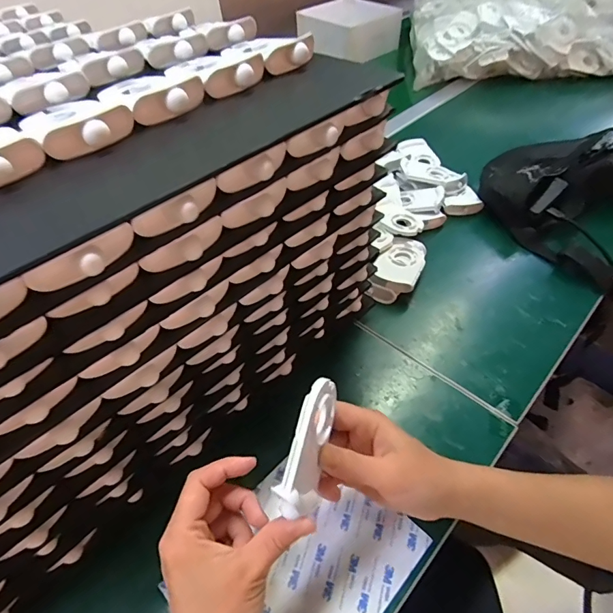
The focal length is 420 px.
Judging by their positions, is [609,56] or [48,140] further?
[609,56]

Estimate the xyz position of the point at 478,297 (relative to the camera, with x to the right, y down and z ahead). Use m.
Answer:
(0.214, -0.011, 0.526)

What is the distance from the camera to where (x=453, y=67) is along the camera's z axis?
98.8 centimetres

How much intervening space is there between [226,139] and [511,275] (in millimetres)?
412

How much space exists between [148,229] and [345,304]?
11.32 inches

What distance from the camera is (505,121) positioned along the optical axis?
3.963ft

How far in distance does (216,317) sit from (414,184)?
46.9 centimetres

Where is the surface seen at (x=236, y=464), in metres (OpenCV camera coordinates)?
(-0.050, 0.112, 0.302)

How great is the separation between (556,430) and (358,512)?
944 mm

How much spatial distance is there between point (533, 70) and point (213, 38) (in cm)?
95.0

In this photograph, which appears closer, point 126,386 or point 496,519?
point 126,386

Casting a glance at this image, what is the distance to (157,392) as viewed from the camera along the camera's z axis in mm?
314

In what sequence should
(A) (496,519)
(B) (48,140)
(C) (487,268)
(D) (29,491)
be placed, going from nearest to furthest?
(B) (48,140) → (D) (29,491) → (A) (496,519) → (C) (487,268)

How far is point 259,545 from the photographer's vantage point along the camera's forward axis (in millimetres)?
267

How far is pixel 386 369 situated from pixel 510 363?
13.5 centimetres

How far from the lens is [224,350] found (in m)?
0.341

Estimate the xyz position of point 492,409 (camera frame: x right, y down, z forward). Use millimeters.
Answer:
(186, 103, 425)

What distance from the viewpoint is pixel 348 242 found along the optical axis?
1.362 feet

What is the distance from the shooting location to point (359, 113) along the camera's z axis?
32.3cm

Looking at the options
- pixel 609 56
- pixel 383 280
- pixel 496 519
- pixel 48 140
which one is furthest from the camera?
pixel 609 56

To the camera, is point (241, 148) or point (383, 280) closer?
point (241, 148)

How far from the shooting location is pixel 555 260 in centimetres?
56.0

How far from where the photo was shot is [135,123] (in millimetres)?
282
